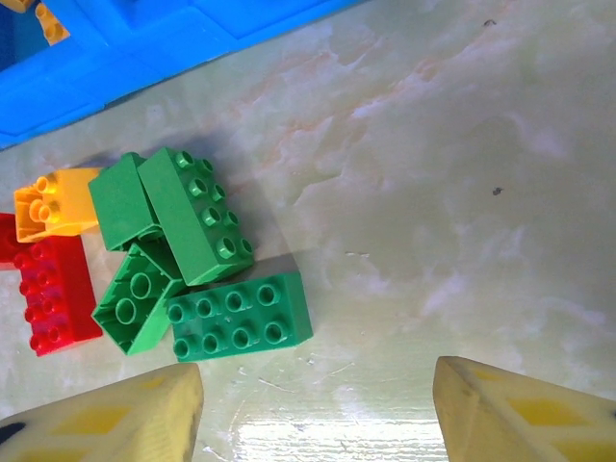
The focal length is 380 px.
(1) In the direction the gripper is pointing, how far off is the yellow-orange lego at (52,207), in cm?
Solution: The yellow-orange lego at (52,207) is 11.4 cm ahead.
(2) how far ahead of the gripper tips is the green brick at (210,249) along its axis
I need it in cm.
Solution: Approx. 7.4 cm.
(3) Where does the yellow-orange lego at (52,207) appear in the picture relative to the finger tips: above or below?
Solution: The yellow-orange lego at (52,207) appears above the finger tips in the picture.
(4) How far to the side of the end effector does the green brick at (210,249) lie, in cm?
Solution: Maybe 4.5 cm to the left.
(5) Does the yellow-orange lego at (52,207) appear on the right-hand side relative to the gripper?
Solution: no
